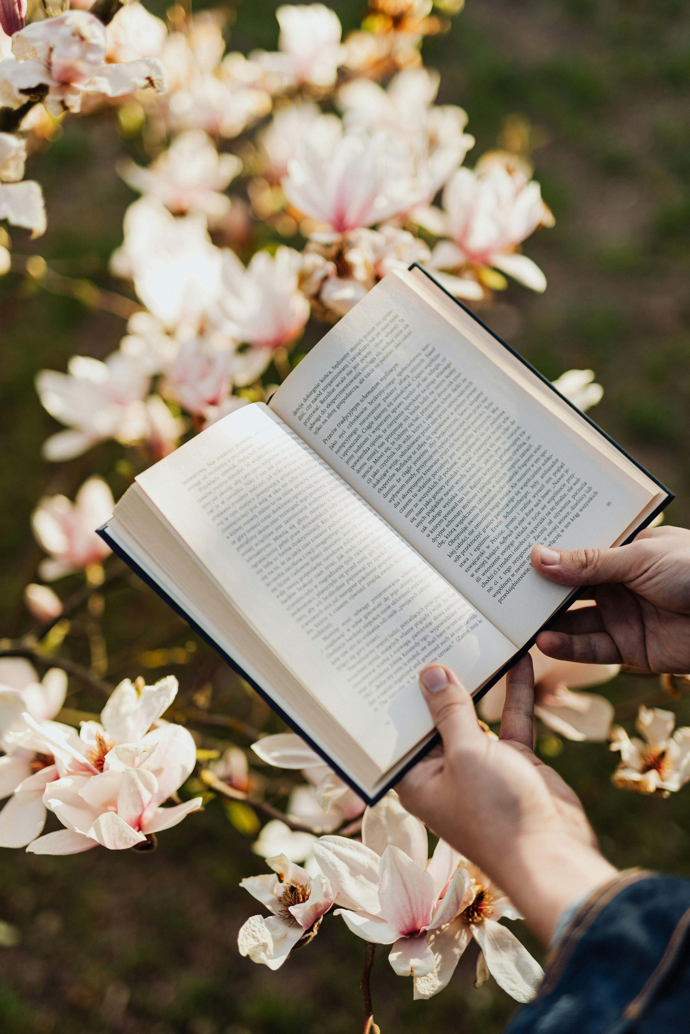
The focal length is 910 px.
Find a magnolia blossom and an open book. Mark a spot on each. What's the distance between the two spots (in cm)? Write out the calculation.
Magnolia blossom: at (422, 903), depth ≈ 46.5 cm
Open book: at (382, 523), depth ≈ 54.4 cm
Offset across the image ≈ 19.5 cm
Depth offset = 54.4 - 46.5 = 7.9 cm
Straight-line distance = √(offset across the image² + depth offset²) = √(19.5² + 7.9²) = 21.0 cm
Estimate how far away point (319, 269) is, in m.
0.59
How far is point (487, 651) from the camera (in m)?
0.52
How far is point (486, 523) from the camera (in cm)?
54.8
